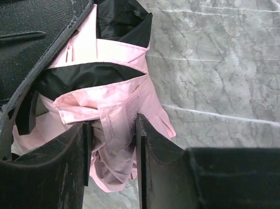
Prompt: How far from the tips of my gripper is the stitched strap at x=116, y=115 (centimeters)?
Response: 2.4 centimeters

